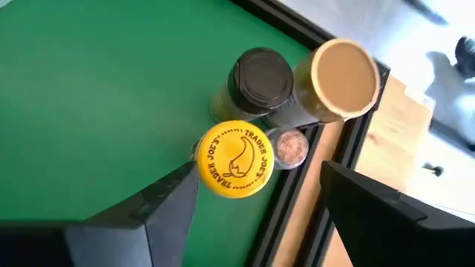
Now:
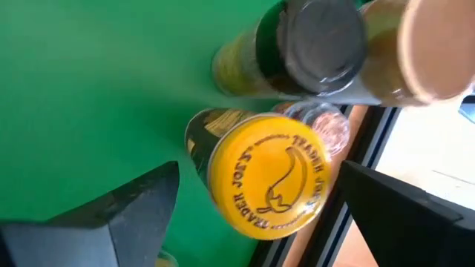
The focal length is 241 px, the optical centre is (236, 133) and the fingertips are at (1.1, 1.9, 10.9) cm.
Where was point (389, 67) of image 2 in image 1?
[311, 93]
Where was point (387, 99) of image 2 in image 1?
[317, 115]
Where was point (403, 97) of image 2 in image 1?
[323, 111]
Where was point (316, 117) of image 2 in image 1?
[281, 134]
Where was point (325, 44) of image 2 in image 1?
[267, 80]
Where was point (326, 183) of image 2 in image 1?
[269, 161]
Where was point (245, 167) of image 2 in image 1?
[215, 147]
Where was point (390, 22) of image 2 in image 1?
[307, 68]
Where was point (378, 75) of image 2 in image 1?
[308, 100]
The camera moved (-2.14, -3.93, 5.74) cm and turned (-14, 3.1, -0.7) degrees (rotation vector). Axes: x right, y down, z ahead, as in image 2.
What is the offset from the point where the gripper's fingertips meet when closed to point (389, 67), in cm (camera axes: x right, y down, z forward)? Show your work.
In image 1: (311, 93)
Lens distortion: small
Without the rotation = (311, 93) rotated by (14, -3.1, 0.7) degrees = (303, 31)
Parallax in x = 303 - 389 = -86 px
Pixels from centre = 303 - 236 = 67 px
Depth = (focal length * move right - pixels from centre * move ahead) / parallax = (241 * (-2.14) - 67 * 5.74) / (-86) = (-515.74 - 384.58) / (-86) = -900.32 / (-86) = 10.5 cm
Right of the camera = (x - centre x) * depth / focal length = (389 - 236) * 10.5 / 241 = 6.7 cm
Down from the camera = (y - centre y) * depth / focal length = (67 - 133) * 10.5 / 241 = -2.9 cm
Offset = (right, down, depth) - fingertips = (6.7, -2.9, 10.5) - (1.1, 1.9, 10.9) = (5.6, -4.8, -0.4) cm
If I closed now, would that point be between the fingertips? no
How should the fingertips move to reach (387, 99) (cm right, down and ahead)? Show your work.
In image 1: (317, 115)
Lens distortion: small
Without the rotation = (317, 115) rotated by (14, -3.1, 0.7) degrees = (307, 55)
Parallax in x = 307 - 387 = -80 px
Pixels from centre = 307 - 236 = 71 px
Depth = (focal length * move right - pixels from centre * move ahead) / parallax = (241 * (-2.14) - 71 * 5.74) / (-80) = (-515.74 - 407.54) / (-80) = -923.28 / (-80) = 11.5 cm
Right of the camera = (x - centre x) * depth / focal length = (387 - 236) * 11.5 / 241 = 7.2 cm
Down from the camera = (y - centre y) * depth / focal length = (99 - 133) * 11.5 / 241 = -1.6 cm
Offset = (right, down, depth) - fingertips = (7.2, -1.6, 11.5) - (1.1, 1.9, 10.9) = (6.1, -3.5, 0.6) cm
If I closed now, would that point be between the fingertips? no
